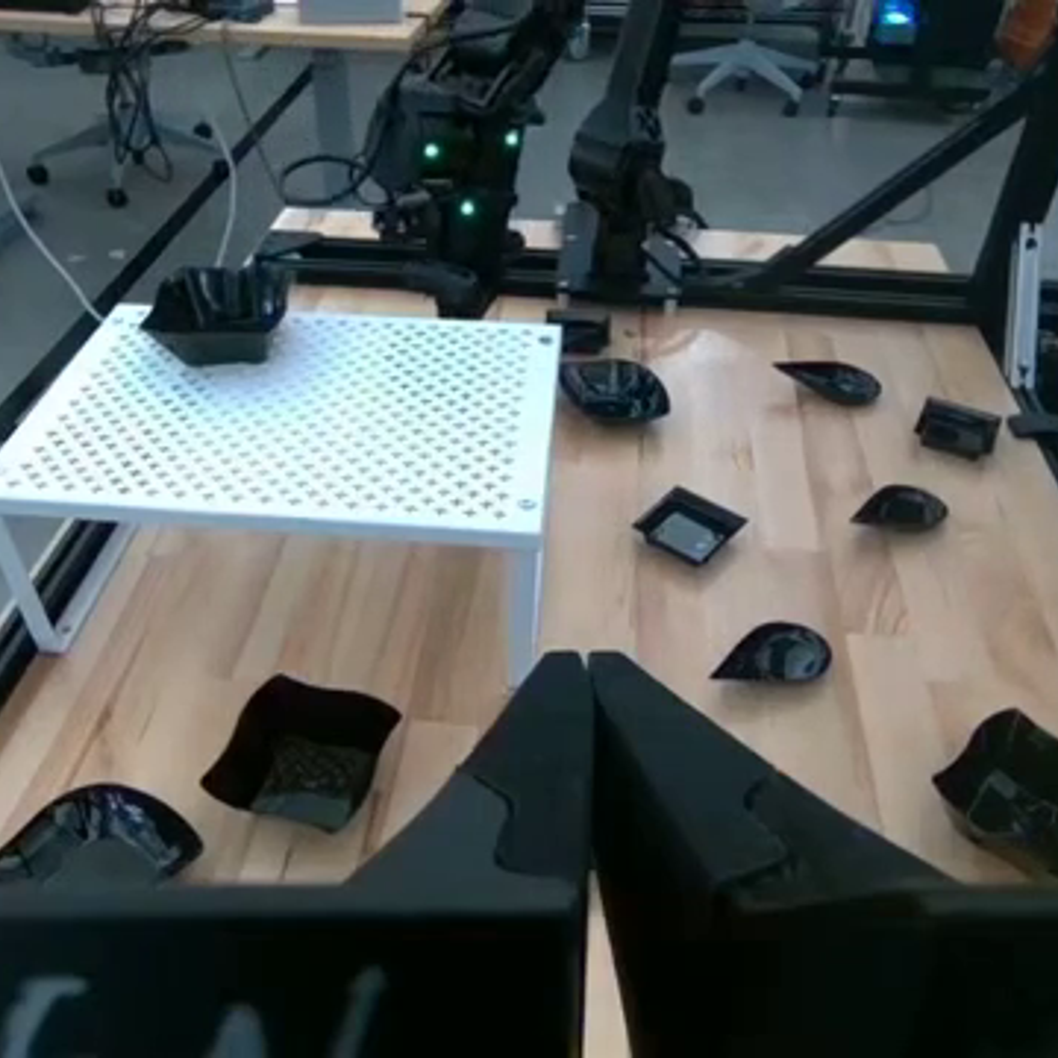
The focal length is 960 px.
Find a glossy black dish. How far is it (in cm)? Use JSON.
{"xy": [298, 765], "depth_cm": 53.0}
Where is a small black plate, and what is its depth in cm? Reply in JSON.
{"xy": [689, 527], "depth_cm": 70.0}
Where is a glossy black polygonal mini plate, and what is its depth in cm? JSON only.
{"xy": [1041, 803], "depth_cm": 50.6}
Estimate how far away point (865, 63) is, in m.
3.936
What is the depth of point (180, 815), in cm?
50.6
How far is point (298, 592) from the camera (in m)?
0.661
